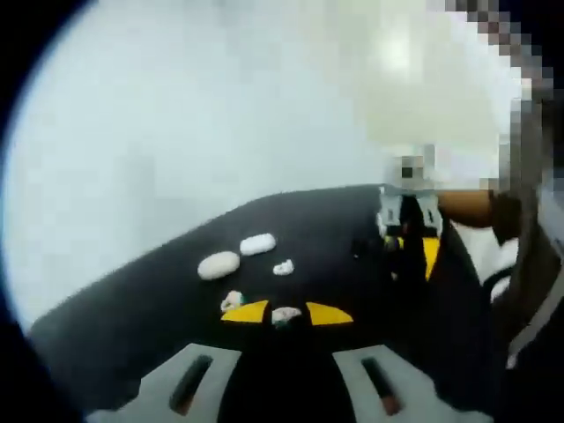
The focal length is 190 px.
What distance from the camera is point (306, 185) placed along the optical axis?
850 mm

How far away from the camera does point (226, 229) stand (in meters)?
0.482

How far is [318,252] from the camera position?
0.266m

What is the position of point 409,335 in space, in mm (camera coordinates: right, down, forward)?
(92, 89, 97)

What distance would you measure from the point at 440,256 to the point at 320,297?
15.9 cm

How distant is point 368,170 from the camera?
684mm

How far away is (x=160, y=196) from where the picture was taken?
49.4 centimetres

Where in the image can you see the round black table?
(132, 308)

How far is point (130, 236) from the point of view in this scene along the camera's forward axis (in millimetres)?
401

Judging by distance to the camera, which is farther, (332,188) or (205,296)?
(332,188)

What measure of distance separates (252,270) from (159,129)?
22.26 inches

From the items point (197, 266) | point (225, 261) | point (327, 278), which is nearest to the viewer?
point (327, 278)

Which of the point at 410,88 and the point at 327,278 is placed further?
the point at 410,88

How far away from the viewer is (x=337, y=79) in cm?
58.2

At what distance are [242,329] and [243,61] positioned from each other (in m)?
1.092

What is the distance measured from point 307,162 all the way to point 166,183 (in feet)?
1.912

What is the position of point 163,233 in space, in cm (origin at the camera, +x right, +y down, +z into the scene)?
(-39.6, 4.9, 50.4)

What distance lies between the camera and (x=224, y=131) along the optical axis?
2.331 ft
